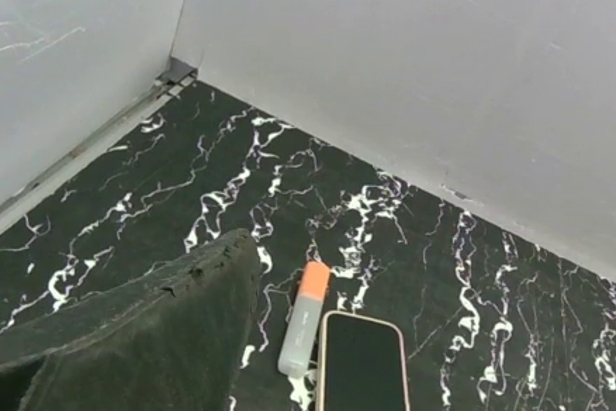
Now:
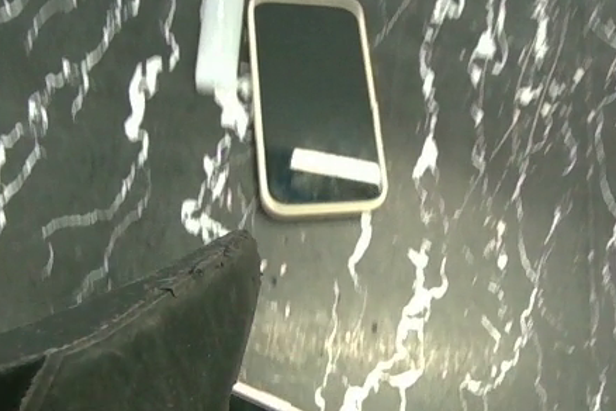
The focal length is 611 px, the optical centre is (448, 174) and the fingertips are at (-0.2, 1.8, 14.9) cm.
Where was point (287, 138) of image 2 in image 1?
out of view
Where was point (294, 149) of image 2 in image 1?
out of view
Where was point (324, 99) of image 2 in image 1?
[370, 391]
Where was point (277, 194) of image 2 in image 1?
out of view
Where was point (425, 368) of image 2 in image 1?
out of view
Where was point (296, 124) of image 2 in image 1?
[347, 406]
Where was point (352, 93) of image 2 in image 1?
[391, 390]
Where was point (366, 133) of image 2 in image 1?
out of view
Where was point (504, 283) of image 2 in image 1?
out of view
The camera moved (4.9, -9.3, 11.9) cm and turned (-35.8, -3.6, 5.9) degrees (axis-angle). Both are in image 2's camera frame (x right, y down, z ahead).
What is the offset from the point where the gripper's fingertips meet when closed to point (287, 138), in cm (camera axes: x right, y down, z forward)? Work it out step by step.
In image 1: out of view, so can't triangulate
Depth ~ 36.4 cm
Right of the camera = (x - centre x) * depth / focal length = (287 - 448) * 36.4 / 611 = -9.6 cm
Down from the camera = (y - centre y) * depth / focal length = (138 - 174) * 36.4 / 611 = -2.1 cm
Offset = (right, down, depth) - fingertips = (-9.6, -2.1, 36.4) - (-0.2, 1.8, 14.9) = (-9.4, -3.9, 21.5) cm
If I closed now, would that point be between the fingertips? no
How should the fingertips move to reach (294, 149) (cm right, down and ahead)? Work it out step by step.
In image 1: out of view, so can't triangulate
Depth ~ 36.3 cm
Right of the camera = (x - centre x) * depth / focal length = (294 - 448) * 36.3 / 611 = -9.1 cm
Down from the camera = (y - centre y) * depth / focal length = (149 - 174) * 36.3 / 611 = -1.5 cm
Offset = (right, down, depth) - fingertips = (-9.1, -1.5, 36.3) - (-0.2, 1.8, 14.9) = (-8.9, -3.3, 21.4) cm
If I closed now, would that point be between the fingertips? no
